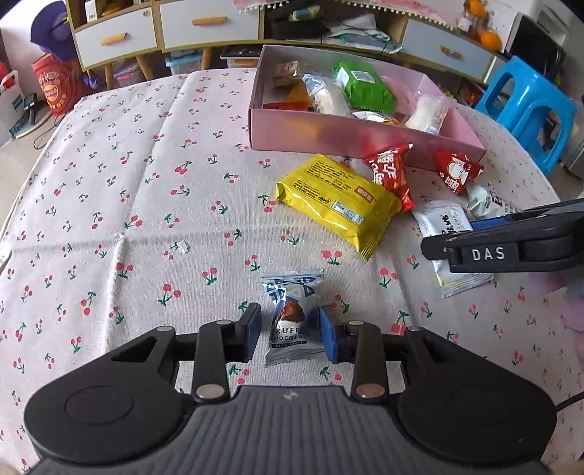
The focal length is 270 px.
the cherry-print cloth at (127, 204) distance to camera (centimetres) ... 20.1
pixel (172, 420) distance to camera (centimetres) ... 4.7
the blue-and-white truffle chocolate packet at (292, 318) distance to camera (centimetres) ... 14.0
